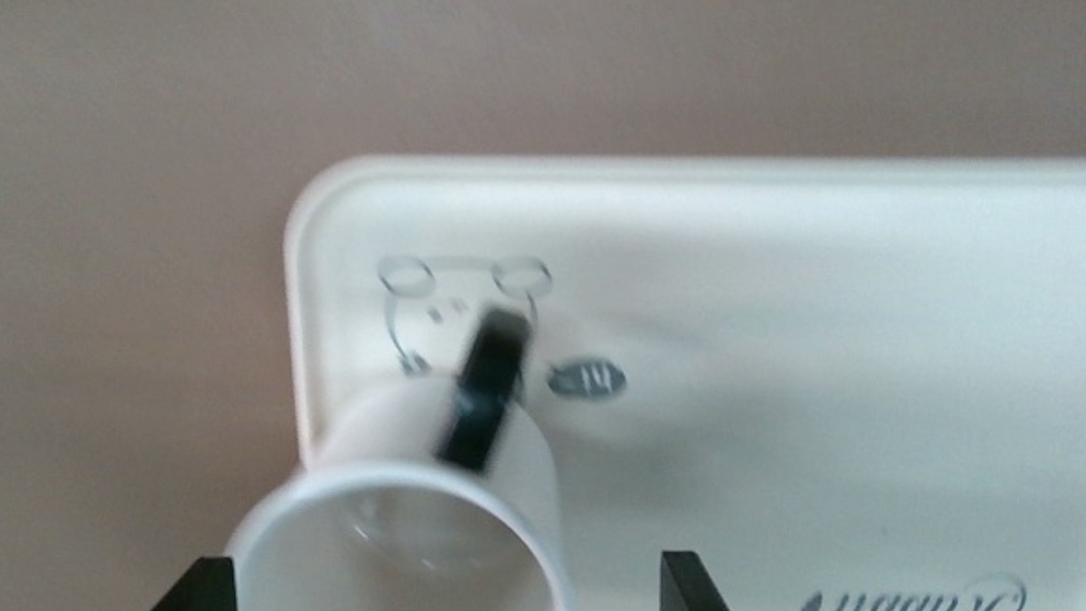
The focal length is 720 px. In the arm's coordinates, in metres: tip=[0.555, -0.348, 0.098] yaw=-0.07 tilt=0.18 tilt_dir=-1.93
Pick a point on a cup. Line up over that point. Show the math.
Cup: at (407, 606)
Going straight down, the gripper lands at: (483, 393)
Gap right in the image: about -0.028 m
Gap up in the image: about -0.069 m
Image right, in the arm's axes = (cos(yaw), sin(yaw)) = (cos(-0.07), sin(-0.07)) = (0.998, -0.070)
Image up, in the arm's axes = (-sin(yaw), cos(yaw)) = (0.070, 0.998)
Move = gap right * image right + gap up * image up = -0.028 * (0.998, -0.070) + (-0.069) * (0.070, 0.998) = (-0.033, -0.067) m
Target = tip + move = (0.555, -0.348) + (-0.033, -0.067) = (0.522, -0.415) m
Length of the move = sqrt((-0.033)^2 + (-0.067)^2) = 0.075 m
Lined up to begin with (within 0.02 m)? 0.075 >= 0.02, so no
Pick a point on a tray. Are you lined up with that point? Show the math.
Tray: at (808, 372)
Going straight down, the gripper lands at: (483, 393)
Gap right in the image: about 0.117 m
Gap up in the image: about 0.008 m
Image right, in the arm's axes = (cos(yaw), sin(yaw)) = (cos(-0.07), sin(-0.07)) = (0.998, -0.070)
Image up, in the arm's axes = (-sin(yaw), cos(yaw)) = (0.070, 0.998)
Move = gap right * image right + gap up * image up = 0.117 * (0.998, -0.070) + 0.008 * (0.070, 0.998) = (0.117, 0.000) m
Target = tip + move = (0.555, -0.348) + (0.117, 0.000) = (0.672, -0.348) m
Length of the move = sqrt(0.117^2 + 0.000^2) = 0.117 m
Lined up (within 0.02 m)? 0.117 >= 0.02, so no
